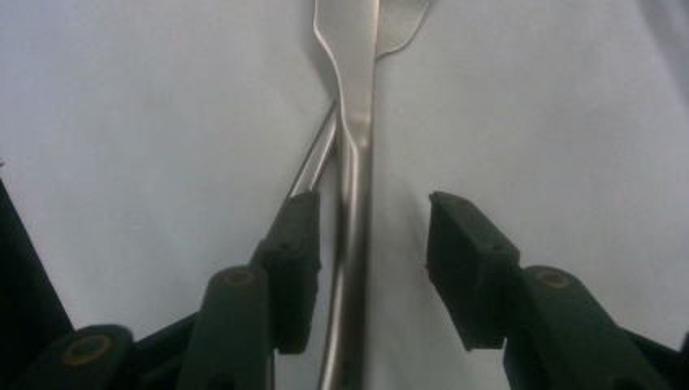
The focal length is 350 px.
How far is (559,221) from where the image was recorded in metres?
0.118

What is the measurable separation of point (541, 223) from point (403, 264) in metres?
0.048

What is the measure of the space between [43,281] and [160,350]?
88mm

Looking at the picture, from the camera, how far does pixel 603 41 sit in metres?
0.118

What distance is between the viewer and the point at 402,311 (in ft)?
0.386

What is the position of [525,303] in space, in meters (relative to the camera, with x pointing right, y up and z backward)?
(0.032, -0.019, -0.061)

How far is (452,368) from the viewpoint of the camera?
0.118 metres

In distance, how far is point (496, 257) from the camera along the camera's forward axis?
0.218ft

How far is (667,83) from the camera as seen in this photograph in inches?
4.65

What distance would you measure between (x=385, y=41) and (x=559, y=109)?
0.063 meters

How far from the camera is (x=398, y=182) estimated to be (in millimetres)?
118

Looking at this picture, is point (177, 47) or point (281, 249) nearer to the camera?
point (281, 249)

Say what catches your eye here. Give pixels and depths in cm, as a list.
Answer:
- fork [355,153]: 11.2 cm

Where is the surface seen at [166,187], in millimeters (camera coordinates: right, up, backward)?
(-59, 3, -118)

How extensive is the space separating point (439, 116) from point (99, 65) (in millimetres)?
116

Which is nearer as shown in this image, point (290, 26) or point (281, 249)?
point (281, 249)

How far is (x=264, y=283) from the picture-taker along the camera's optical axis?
0.218 feet

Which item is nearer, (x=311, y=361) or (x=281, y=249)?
(x=281, y=249)
